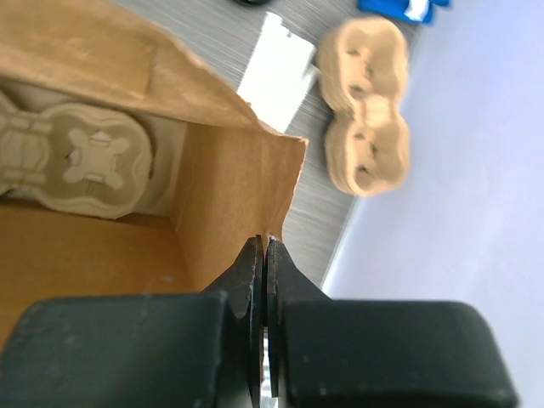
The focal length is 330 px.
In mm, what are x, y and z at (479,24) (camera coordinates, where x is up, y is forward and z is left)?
(270, 495, -310)

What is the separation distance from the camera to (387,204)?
1.723 feet

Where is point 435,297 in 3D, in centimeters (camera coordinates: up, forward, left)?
(-11.8, 41.5, -20.4)

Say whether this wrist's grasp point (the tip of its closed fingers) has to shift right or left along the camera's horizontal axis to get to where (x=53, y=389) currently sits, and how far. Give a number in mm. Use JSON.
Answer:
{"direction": "left", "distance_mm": 17}

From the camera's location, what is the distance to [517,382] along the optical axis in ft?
1.05

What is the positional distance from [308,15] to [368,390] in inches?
19.53

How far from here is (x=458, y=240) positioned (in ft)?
1.36

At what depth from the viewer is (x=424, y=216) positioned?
0.47 metres

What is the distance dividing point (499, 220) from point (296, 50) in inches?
12.83

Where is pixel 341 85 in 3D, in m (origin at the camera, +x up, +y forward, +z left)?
(0.140, 0.392, -0.080)

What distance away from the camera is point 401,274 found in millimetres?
466

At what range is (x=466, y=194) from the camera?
425mm

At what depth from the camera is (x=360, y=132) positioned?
440 mm

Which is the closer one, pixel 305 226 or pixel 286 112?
pixel 286 112

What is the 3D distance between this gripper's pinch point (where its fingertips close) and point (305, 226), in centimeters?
35.1

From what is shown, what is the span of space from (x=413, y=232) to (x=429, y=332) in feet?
1.57

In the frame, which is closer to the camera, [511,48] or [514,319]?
[514,319]

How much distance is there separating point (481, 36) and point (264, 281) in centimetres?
56.6

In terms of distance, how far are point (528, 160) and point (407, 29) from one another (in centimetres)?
28.0

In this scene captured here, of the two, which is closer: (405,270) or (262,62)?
(262,62)

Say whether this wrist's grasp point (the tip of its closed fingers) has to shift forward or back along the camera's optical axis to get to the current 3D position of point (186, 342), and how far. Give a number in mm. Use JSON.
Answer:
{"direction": "back", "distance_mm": 118}

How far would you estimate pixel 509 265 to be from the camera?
1.175ft

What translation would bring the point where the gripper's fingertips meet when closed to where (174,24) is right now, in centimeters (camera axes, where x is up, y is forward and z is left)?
(22.2, 22.7, 11.0)

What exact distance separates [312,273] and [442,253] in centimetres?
18.6

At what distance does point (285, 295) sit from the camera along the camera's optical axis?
0.08 metres

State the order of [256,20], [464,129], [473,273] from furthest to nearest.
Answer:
[464,129] > [256,20] > [473,273]

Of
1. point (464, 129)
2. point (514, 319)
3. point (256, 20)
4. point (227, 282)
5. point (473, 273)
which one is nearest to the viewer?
point (227, 282)
